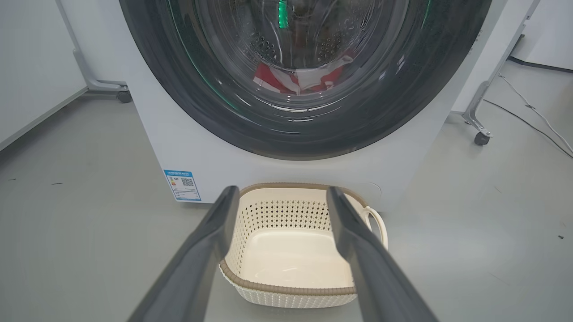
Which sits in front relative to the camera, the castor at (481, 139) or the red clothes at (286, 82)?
Of the two, the castor at (481, 139) and the red clothes at (286, 82), the one nearest the camera is the red clothes.
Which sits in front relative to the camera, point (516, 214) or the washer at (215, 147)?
Of the two, point (516, 214) and the washer at (215, 147), the one nearest the camera is the washer at (215, 147).
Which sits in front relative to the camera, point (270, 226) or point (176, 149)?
Of the two, point (270, 226) and point (176, 149), the one nearest the camera is point (176, 149).
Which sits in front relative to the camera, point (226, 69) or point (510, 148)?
Of the two, point (226, 69) and point (510, 148), the one nearest the camera is point (226, 69).
